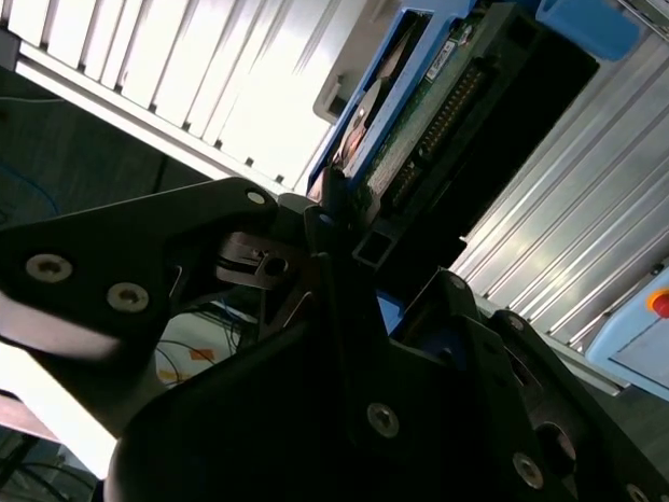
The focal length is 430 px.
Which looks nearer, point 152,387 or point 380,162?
point 152,387

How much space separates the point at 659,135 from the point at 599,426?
502mm

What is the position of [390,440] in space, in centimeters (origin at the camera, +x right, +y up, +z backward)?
(0.9, -2.9, -6.6)

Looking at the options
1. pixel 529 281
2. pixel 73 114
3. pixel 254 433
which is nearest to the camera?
pixel 254 433

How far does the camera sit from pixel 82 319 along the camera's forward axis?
0.065 m

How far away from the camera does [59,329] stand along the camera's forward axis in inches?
2.54

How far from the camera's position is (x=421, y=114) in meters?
0.119

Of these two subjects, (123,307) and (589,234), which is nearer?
(123,307)

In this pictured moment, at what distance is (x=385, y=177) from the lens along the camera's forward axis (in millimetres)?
124

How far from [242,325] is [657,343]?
1130 millimetres

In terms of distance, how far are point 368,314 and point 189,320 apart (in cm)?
152.2

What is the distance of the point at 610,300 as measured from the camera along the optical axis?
57.4cm

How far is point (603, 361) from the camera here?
1.902ft

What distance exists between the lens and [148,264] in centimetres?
7.8

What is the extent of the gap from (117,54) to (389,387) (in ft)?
1.607

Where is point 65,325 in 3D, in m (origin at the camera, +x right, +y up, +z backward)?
(-0.041, -0.011, -0.064)

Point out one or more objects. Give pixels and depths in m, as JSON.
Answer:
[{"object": "flat silver blue-framed disk", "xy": [365, 110], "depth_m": 0.182}]

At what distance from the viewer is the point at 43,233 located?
0.074 meters
